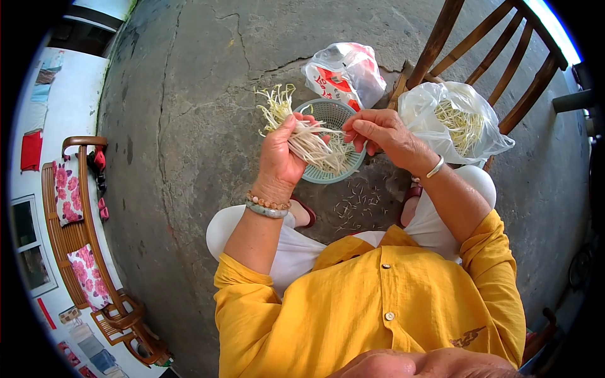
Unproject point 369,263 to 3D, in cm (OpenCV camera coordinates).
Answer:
(9.4, 12.0, 27.0)

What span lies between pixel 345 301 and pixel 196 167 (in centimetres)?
86.5

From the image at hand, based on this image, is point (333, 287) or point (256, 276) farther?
point (256, 276)

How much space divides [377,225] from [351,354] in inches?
23.14

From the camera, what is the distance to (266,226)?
284mm

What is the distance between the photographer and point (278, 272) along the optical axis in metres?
0.37

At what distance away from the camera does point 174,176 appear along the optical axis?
32.86 inches

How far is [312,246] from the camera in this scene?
1.419 ft

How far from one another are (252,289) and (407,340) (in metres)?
0.23

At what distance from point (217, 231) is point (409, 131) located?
36.7 centimetres

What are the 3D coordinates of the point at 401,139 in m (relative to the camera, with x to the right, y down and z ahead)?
(0.124, -0.061, 0.233)

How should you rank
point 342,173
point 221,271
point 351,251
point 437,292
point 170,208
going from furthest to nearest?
point 170,208, point 342,173, point 351,251, point 221,271, point 437,292

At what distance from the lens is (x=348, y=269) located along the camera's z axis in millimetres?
266

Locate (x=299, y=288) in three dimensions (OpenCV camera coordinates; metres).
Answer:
(-0.014, 0.154, 0.259)

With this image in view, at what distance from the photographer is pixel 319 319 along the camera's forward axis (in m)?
0.20

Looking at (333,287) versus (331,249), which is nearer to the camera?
(333,287)

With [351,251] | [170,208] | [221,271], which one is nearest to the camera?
[221,271]

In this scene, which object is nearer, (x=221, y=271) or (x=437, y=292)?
(x=437, y=292)

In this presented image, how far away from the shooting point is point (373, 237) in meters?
0.38

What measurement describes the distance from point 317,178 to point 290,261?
1.056ft

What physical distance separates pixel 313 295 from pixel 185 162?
0.88m

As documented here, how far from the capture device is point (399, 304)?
20.1 centimetres

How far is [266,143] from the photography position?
26.2 centimetres
